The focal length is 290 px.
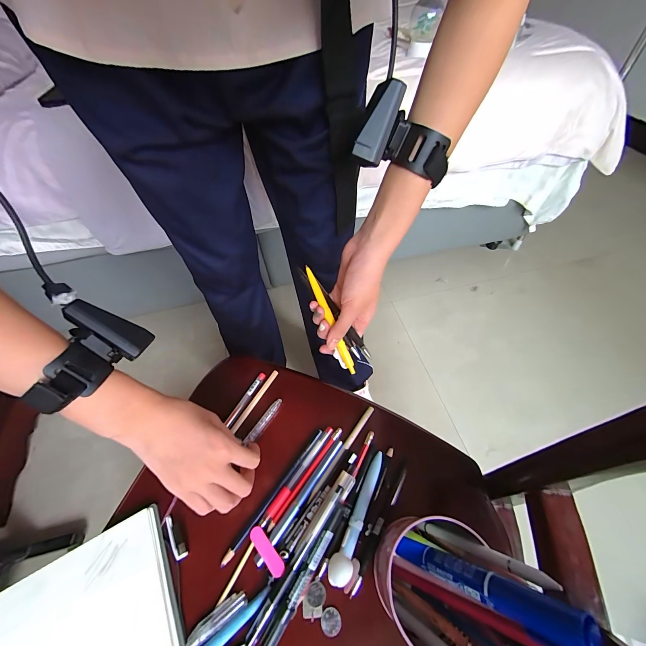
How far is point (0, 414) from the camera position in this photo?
0.755 metres

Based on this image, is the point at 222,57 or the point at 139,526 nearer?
the point at 222,57

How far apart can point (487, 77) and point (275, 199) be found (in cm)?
33.1

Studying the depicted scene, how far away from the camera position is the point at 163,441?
10.28 inches

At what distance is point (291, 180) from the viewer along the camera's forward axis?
0.391 metres

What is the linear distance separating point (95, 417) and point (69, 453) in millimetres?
802

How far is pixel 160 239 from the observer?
0.657 meters

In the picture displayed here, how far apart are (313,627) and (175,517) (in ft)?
0.567

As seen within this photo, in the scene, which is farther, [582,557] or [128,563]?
[128,563]

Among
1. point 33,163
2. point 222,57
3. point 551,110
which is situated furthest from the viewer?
point 551,110

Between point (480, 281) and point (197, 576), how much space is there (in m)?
1.075

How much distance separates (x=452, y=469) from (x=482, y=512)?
4.7 cm

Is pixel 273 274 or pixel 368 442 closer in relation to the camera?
pixel 368 442

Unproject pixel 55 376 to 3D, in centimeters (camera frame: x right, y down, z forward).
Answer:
(-19.3, 3.8, 21.2)

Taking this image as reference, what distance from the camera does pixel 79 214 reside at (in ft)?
1.975

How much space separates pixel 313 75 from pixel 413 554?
0.468 meters

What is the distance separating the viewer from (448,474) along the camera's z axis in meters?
0.337

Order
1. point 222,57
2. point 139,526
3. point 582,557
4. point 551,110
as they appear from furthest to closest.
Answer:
point 551,110
point 139,526
point 222,57
point 582,557

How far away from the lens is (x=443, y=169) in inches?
10.65

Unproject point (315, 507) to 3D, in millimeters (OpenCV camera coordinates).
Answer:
(-7, 194, 304)

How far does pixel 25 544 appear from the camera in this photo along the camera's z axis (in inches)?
26.22

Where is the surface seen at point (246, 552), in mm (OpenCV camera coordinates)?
(-77, 232, 294)

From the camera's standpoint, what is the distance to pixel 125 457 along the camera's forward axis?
2.579 ft
